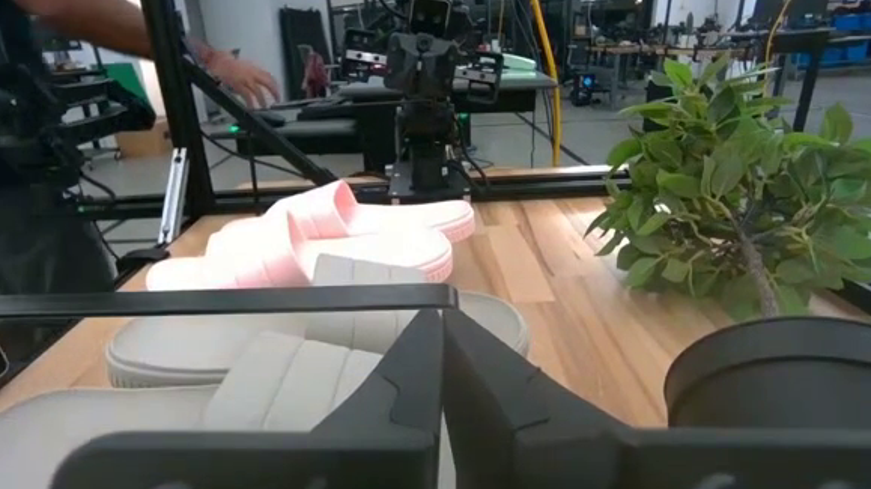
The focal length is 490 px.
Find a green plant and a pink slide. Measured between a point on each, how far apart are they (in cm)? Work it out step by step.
Green plant: pixel (745, 227), depth ~ 39.0 cm
Pink slide: pixel (260, 255), depth ~ 37.1 cm
Offset in the image plane ~ 38.4 cm
Depth offset = 39.0 - 37.1 = 1.9 cm
Distance = sqrt(offset in the image plane**2 + depth offset**2) = sqrt(38.4**2 + 1.9**2) = 38.4 cm
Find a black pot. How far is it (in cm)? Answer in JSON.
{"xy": [786, 372], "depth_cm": 20.4}
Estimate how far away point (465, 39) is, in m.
0.569
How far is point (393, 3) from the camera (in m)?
0.624
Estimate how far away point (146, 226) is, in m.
0.789
